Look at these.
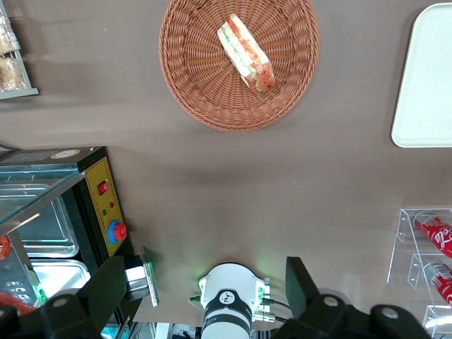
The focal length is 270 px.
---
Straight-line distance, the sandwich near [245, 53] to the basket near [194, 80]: 15.4 cm.
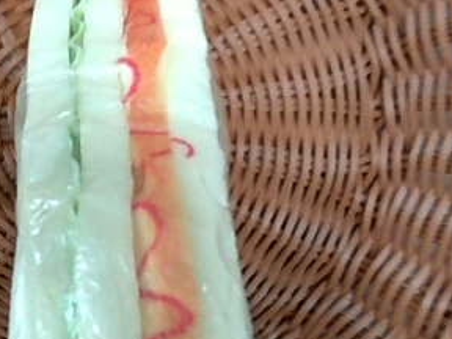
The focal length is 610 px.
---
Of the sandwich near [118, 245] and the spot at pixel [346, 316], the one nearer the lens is the sandwich near [118, 245].
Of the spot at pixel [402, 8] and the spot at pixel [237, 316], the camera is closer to the spot at pixel [237, 316].
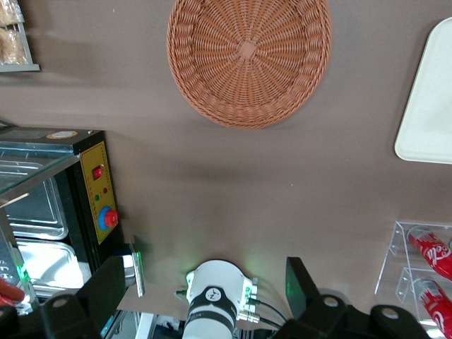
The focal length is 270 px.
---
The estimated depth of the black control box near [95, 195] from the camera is 64.9 cm.
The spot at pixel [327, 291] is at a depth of 76.9 cm.
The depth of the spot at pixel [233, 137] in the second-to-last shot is 23.0 cm.
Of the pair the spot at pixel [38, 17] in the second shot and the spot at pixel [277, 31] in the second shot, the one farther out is the spot at pixel [277, 31] in the second shot.
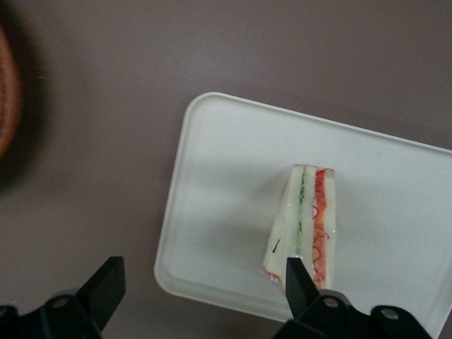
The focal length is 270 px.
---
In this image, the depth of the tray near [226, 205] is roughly 34.4 cm.
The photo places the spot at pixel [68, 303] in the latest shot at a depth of 10.4 cm.
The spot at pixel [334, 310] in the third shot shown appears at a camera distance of 9.9 cm.
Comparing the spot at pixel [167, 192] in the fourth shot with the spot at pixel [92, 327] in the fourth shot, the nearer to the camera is the spot at pixel [92, 327] in the fourth shot.
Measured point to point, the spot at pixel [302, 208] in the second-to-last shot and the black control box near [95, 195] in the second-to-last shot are 49.8 cm apart.
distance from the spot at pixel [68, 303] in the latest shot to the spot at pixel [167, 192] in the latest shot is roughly 24.5 cm
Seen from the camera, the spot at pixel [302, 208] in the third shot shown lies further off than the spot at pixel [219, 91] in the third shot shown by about 10.0 cm.
